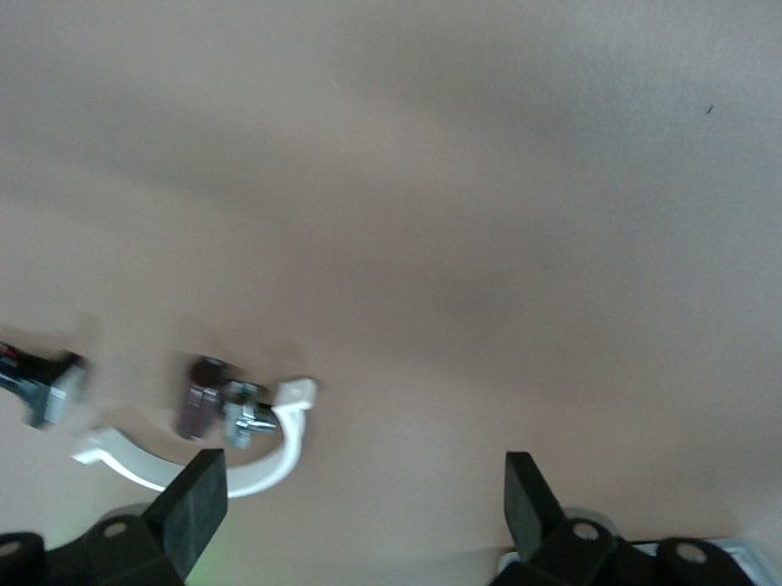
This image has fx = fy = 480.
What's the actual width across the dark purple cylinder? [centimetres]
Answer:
2.4 cm
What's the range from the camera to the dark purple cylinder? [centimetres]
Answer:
33.3 cm
